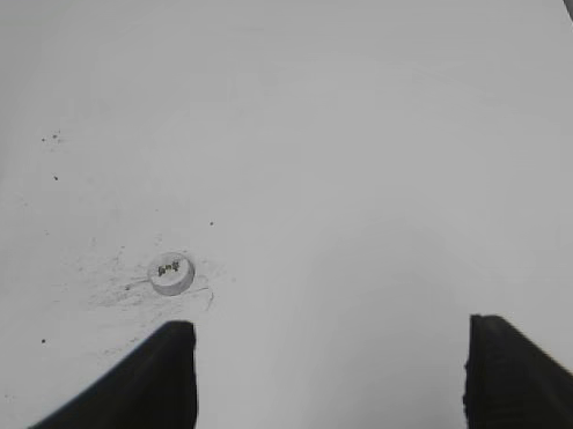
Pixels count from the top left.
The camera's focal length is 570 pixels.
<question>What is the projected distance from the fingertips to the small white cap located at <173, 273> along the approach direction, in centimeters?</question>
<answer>Around 26.1 cm.</answer>
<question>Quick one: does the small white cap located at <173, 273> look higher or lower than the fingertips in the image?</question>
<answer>Higher.</answer>
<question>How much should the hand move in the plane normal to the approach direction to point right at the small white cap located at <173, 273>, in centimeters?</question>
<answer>Left by 11.0 cm; down by 11.2 cm.</answer>
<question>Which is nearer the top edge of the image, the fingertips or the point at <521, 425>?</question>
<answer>The fingertips.</answer>
